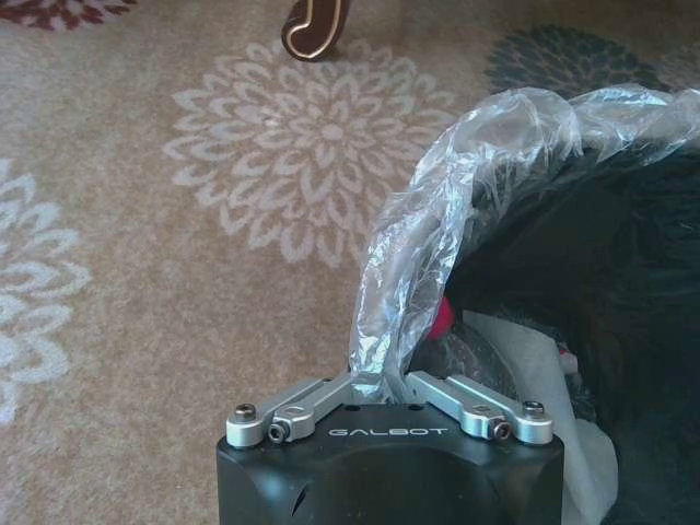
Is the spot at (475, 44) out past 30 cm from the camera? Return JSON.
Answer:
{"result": true}
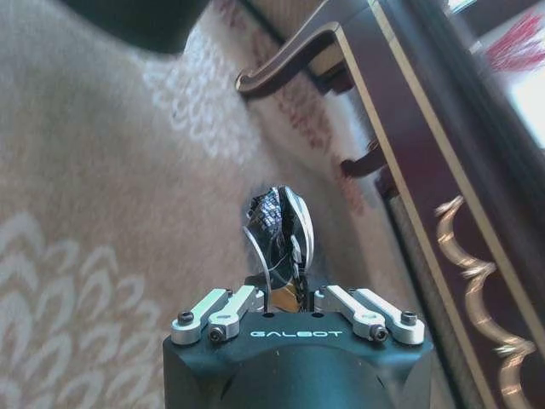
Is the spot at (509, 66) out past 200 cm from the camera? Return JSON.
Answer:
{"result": true}
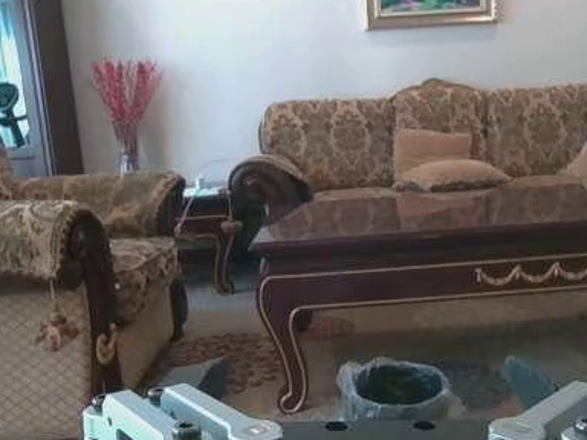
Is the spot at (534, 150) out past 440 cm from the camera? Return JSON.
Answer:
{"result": false}
